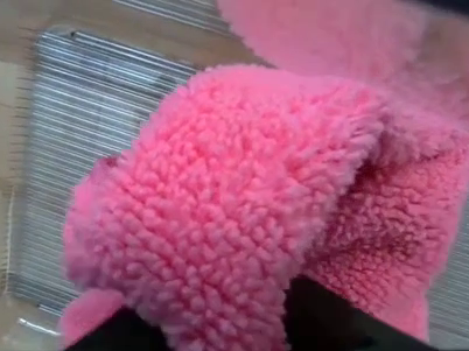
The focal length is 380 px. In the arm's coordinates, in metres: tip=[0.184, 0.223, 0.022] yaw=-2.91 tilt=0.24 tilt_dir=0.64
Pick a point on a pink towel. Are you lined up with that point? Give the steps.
Pink towel: at (229, 290)
Spot straight below the gripper: (230, 274)
Gap right in the image ≈ 0.002 m
Gap up in the image ≈ 0.019 m (measured parallel to the ground, though from here the point appears below the landing spot)
Image right, in the arm's axes = (cos(yaw), sin(yaw)) = (cos(-2.91), sin(-2.91)) = (-0.973, -0.230)
Image up, in the arm's axes = (-sin(yaw), cos(yaw)) = (0.230, -0.973)
Move = gap right · image right + gap up · image up = 0.002 · (-0.973, -0.230) + 0.019 · (0.230, -0.973) = (0.002, -0.019) m
Target = tip + move = (0.184, 0.223) + (0.002, -0.019) = (0.186, 0.204) m
Length of the move = √(0.002² + (-0.019)²) = 0.019 m
Lined up (within 0.02 m)? 0.019 < 0.02, so yes
